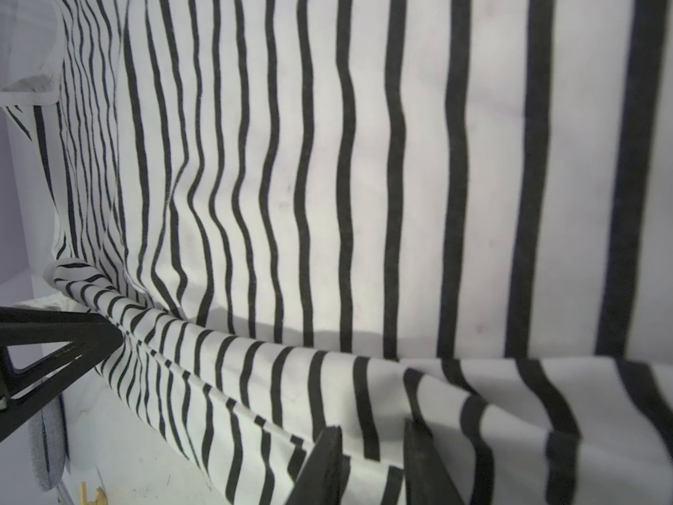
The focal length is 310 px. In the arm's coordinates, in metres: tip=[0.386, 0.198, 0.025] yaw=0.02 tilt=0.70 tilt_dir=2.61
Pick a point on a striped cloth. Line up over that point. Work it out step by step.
Striped cloth: at (462, 191)
Where the gripper would land: (379, 429)
Error right in the image: about 0.023 m
Error up in the image: about 0.070 m
Image right, in the arm's axes = (cos(yaw), sin(yaw)) = (cos(0.02), sin(0.02)) = (1.000, 0.020)
Image up, in the arm's axes = (-sin(yaw), cos(yaw)) = (-0.020, 1.000)
Move = error right * image right + error up * image up = 0.023 * (1.000, 0.020) + 0.070 * (-0.020, 1.000) = (0.022, 0.070) m
Goal = tip + move = (0.386, 0.198) + (0.022, 0.070) = (0.408, 0.268) m
Length of the move = sqrt(0.022^2 + 0.070^2) = 0.073 m
Already lined up (within 0.02 m)? 0.073 >= 0.02, so no
